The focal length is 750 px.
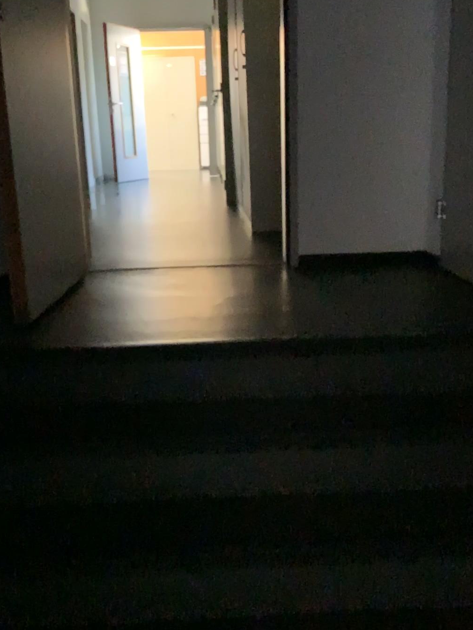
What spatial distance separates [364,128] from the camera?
10.6 ft

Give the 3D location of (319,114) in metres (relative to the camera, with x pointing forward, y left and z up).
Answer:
(3.20, -0.35, 0.85)

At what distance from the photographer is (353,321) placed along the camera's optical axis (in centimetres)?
237

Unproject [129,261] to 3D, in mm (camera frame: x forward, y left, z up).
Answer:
(3459, 491, 244)

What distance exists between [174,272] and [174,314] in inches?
29.8

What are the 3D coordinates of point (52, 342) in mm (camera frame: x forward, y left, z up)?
(2215, 541, -81)

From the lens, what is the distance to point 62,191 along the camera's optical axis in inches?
104

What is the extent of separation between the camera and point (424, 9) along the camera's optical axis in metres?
3.13

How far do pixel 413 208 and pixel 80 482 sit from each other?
2.03m

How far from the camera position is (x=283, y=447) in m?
1.97

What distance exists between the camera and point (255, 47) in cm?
445

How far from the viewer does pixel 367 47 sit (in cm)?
316

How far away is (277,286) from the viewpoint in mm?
2915

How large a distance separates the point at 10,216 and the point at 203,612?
1.63 m

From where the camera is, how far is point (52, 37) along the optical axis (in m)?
2.51
